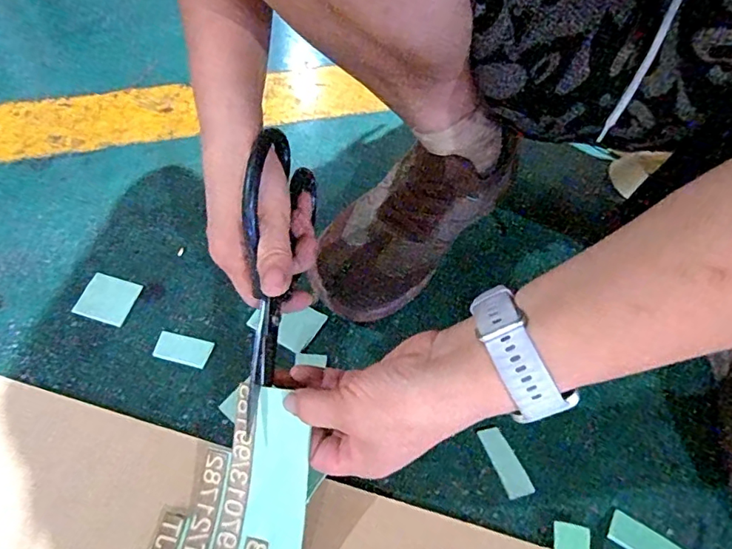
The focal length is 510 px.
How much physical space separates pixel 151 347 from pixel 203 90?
0.210 m

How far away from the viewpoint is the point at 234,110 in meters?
0.302

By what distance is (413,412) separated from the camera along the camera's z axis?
0.258 metres

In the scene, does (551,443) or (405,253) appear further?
(405,253)

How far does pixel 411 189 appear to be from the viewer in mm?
455

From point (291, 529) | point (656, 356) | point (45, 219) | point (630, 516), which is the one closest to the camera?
point (656, 356)

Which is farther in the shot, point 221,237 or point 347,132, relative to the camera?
point 347,132

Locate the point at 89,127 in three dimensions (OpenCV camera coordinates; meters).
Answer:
(-0.318, -0.169, 0.560)

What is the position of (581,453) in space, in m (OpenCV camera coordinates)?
(0.151, 0.127, 0.379)

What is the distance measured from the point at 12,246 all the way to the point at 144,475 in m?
0.266

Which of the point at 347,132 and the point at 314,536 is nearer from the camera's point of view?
the point at 314,536

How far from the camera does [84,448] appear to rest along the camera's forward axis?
344 mm

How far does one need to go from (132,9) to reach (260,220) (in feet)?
2.779

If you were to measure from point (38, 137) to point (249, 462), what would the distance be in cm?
46.0

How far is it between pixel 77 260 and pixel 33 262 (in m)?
0.040

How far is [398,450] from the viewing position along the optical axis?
0.886ft

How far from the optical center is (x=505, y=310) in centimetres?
26.0

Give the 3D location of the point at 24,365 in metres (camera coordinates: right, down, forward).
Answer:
(-0.269, 0.072, 0.380)

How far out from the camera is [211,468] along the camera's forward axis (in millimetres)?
324

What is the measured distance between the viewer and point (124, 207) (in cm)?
48.9

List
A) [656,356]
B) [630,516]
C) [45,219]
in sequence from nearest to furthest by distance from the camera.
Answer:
[656,356]
[630,516]
[45,219]

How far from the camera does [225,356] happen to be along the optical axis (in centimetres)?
40.5

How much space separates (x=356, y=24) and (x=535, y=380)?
0.194 meters
